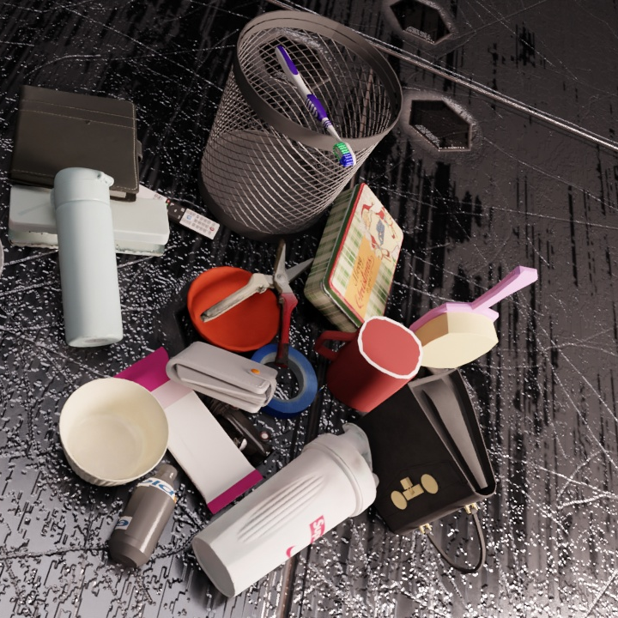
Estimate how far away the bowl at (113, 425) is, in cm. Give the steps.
Opposite edges: (58, 431), (168, 431)
Physical size ≈ 11.7 cm
Size in pixels = 168 - 58 = 110 px
Focal length ≈ 790 px
Depth = focal length * physical size / size in pixels = 790 * 11.7 / 110 = 84.0 cm
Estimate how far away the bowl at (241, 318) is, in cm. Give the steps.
Opposite edges: (187, 309), (279, 309)
Physical size ≈ 11.6 cm
Size in pixels = 279 - 187 = 92 px
Depth = focal length * physical size / size in pixels = 790 * 11.6 / 92 = 99.6 cm
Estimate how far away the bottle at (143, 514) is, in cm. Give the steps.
Opposite edges: (170, 464), (122, 563)
Physical size ≈ 11.5 cm
Size in pixels = sqrt((170 - 122)^2 + (563 - 464)^2) = 110 px
Depth = focal length * physical size / size in pixels = 790 * 11.5 / 110 = 82.6 cm
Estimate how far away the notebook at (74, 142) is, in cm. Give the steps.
Opposite edges: (15, 133), (139, 153)
Physical size ≈ 16.6 cm
Size in pixels = sqrt((139 - 15)^2 + (153 - 133)^2) = 126 px
Depth = focal length * physical size / size in pixels = 790 * 16.6 / 126 = 104.1 cm
